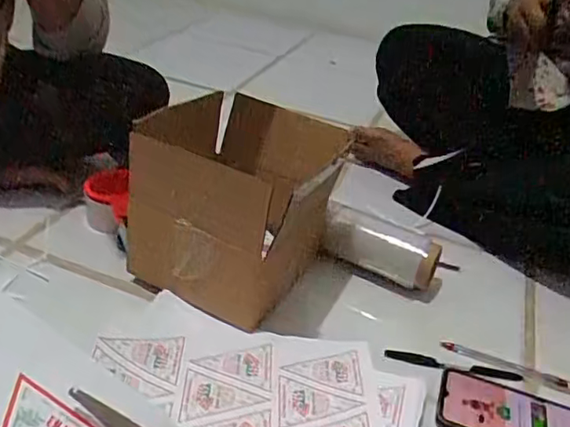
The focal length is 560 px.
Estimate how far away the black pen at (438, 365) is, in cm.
61.3
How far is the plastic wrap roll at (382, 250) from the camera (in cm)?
72.8
